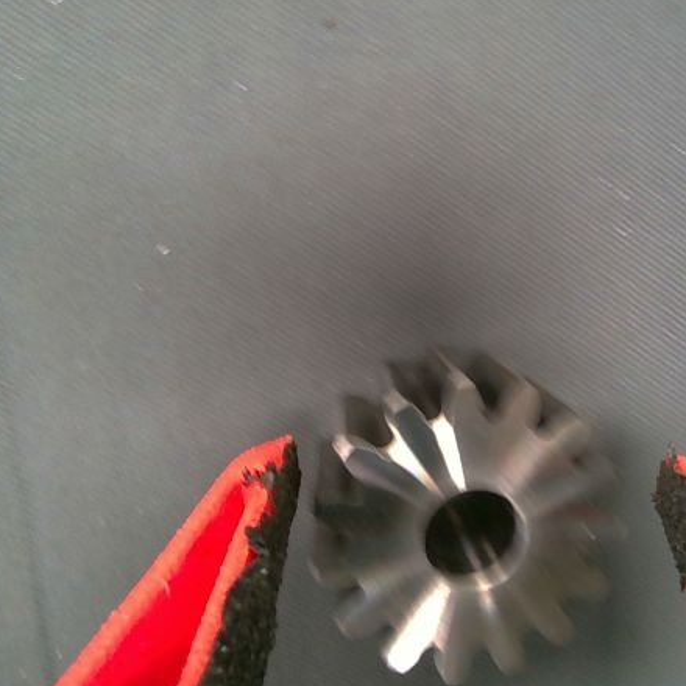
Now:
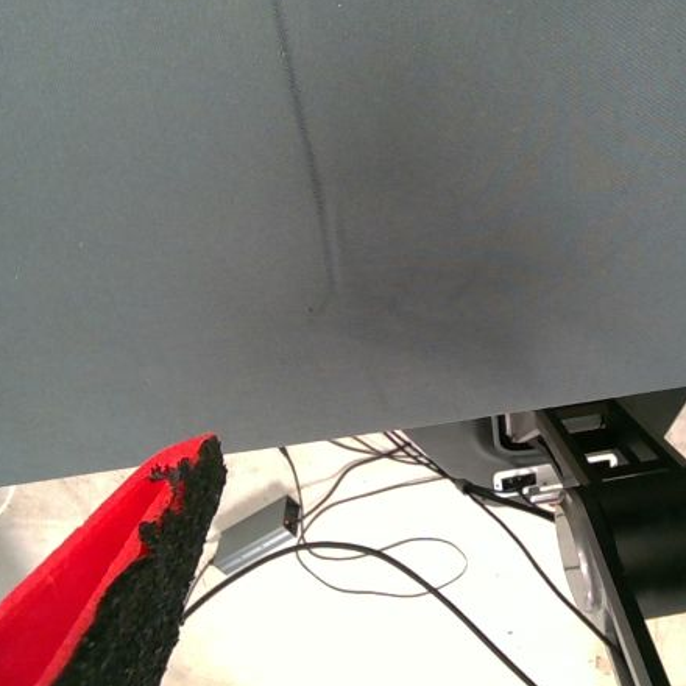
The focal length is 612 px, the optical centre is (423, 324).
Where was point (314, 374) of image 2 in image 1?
out of view
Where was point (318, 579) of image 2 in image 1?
out of view
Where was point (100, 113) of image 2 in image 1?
out of view
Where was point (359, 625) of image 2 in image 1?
out of view
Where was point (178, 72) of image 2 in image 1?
out of view
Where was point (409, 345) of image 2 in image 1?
out of view
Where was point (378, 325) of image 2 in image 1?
out of view
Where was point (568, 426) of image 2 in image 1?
out of view
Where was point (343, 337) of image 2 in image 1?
out of view
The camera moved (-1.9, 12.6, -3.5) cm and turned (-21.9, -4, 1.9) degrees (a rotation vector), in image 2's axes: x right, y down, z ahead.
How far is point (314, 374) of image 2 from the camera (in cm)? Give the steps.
In image 1: out of view, so can't triangulate
Estimated depth ≈ 24.6 cm
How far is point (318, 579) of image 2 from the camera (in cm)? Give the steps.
In image 1: out of view, so can't triangulate
Estimated depth ≈ 129.4 cm
